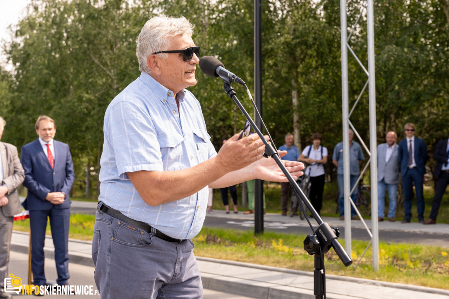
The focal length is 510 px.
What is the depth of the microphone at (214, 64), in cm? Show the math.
Edges: (201, 57), (243, 85)
True size parallel to the image plane ≈ 27.3 cm
Size in the image = √((243 − 201)² + (85 − 57)²) = 50 px
Distance = focal length × true size / size in the image = 510 × 27.3 / 50 = 278.5 cm
